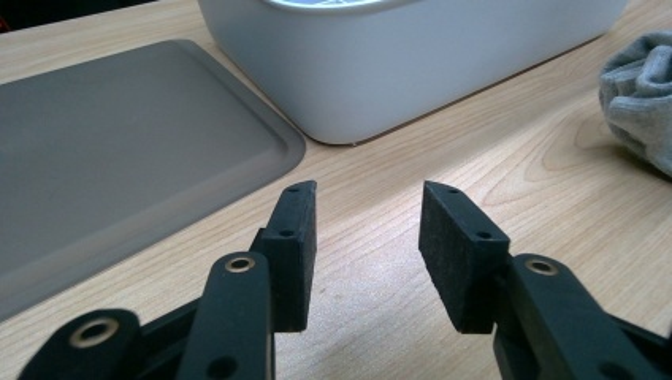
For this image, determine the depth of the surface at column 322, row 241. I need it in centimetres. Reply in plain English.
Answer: The camera is 15.6 cm from the surface at column 322, row 241.
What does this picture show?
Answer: It shows two black gripper fingers over a light wood-grain surface, with a flat grey tray-like object, a pale grey container and a bundled grey cloth around them.
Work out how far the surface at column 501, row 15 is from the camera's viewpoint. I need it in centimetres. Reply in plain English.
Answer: About 19.5 cm.
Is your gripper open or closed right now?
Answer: My gripper is open.
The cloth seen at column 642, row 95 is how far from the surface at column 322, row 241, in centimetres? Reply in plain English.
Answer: Around 16.0 cm, point to point.
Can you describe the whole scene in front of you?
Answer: My black gripper fingers reach in from the bottom over a light wood-grain surface. A flat grey tray-like object with rounded corners lies on the left, and a pale grey container stands at the top. A crumpled grey cloth sits at the right edge.
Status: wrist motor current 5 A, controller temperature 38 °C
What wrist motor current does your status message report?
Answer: 5 A
